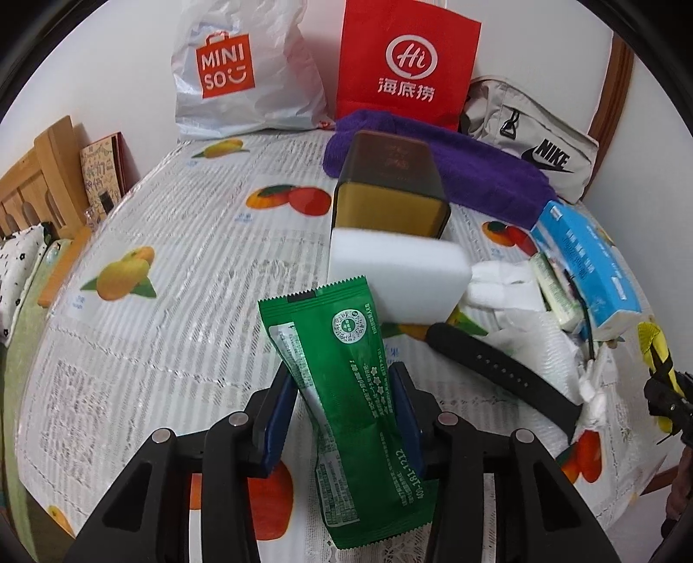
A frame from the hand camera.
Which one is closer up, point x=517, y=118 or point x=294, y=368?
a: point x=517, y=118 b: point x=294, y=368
b
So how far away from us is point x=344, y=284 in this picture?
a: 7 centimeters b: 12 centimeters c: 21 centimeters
b
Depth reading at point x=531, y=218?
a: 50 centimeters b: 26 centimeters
b
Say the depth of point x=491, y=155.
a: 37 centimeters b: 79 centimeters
a
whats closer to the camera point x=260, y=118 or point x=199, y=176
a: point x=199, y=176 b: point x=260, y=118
a
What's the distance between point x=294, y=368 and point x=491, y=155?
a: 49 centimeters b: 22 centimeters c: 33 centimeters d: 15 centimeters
a
